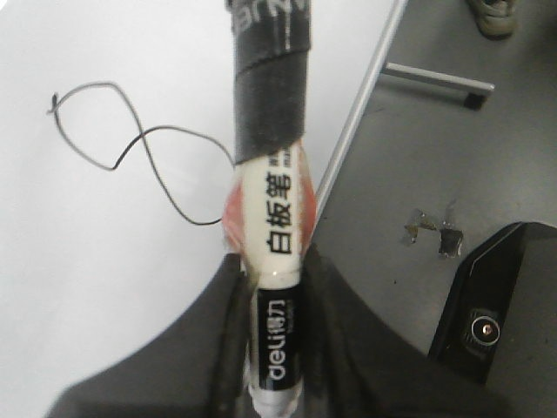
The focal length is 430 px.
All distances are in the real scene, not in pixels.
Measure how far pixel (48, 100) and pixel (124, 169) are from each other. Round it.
approx. 3 in
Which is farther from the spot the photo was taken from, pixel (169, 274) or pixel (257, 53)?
pixel (169, 274)
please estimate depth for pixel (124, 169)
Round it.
approx. 12 in
